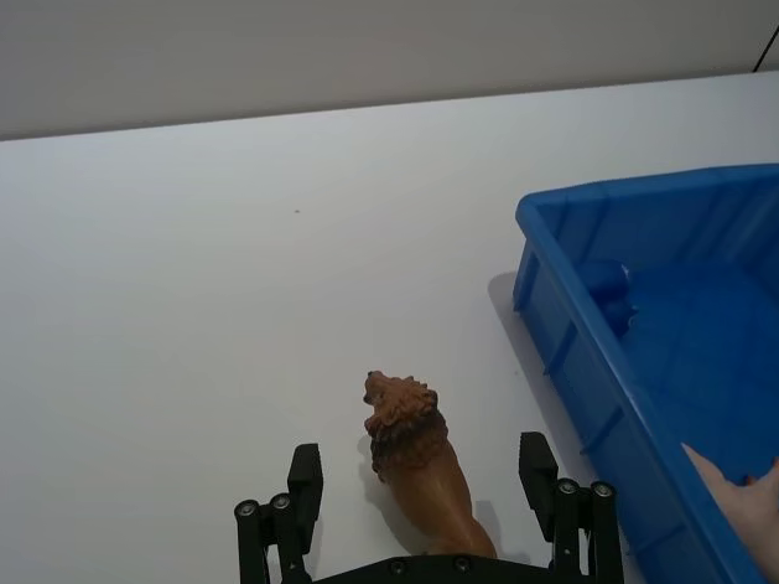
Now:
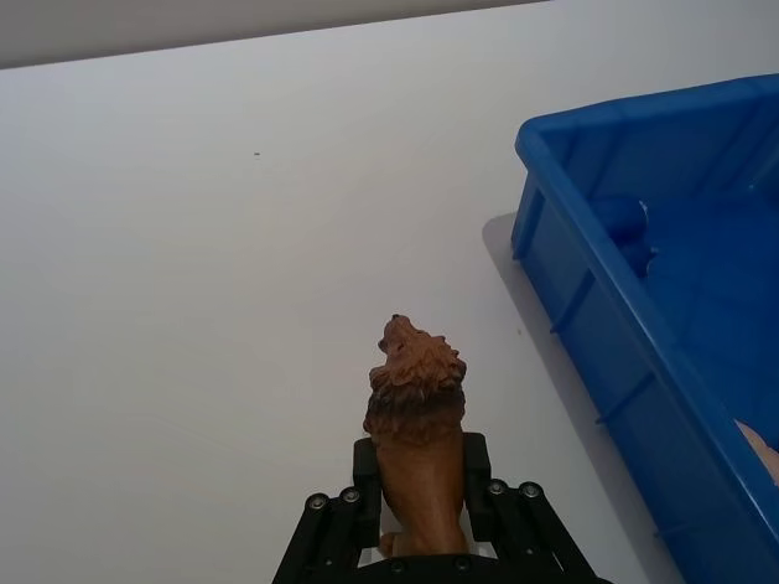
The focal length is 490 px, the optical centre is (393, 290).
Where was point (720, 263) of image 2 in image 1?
[696, 323]
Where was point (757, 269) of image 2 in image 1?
[729, 329]
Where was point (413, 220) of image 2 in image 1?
[428, 273]
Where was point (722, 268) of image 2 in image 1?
[698, 327]
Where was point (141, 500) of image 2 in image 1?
[188, 498]
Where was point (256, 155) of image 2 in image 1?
[295, 211]
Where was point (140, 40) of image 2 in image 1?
[200, 108]
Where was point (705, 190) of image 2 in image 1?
[685, 258]
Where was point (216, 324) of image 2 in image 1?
[256, 353]
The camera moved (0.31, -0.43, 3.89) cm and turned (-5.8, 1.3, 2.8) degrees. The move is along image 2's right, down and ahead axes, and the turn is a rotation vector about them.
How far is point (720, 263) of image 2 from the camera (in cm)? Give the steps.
Match in image 1: (696, 323)
Lens distortion: small
Corrected for the turn = (696, 323) rotated by (5.8, -1.3, -2.8) degrees = (681, 259)
Disparity in x = 681 - 720 = -39 px
Pixels from centre = 681 - 393 = 288 px
Depth = (focal length * move right - pixels from centre * move ahead) / disparity = (490 * 0.31 - 288 * 3.89) / (-39) = (151.9 - 1120.32) / (-39) = -968.42 / (-39) = 24.8 cm
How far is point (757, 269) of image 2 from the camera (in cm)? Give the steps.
Match in image 1: (729, 329)
Lens distortion: small
Corrected for the turn = (729, 329) rotated by (5.8, -1.3, -2.8) degrees = (713, 263)
Disparity in x = 713 - 757 = -44 px
Pixels from centre = 713 - 393 = 320 px
Depth = (focal length * move right - pixels from centre * move ahead) / disparity = (490 * 0.31 - 320 * 3.89) / (-44) = (151.9 - 1244.8) / (-44) = -1092.9 / (-44) = 24.8 cm
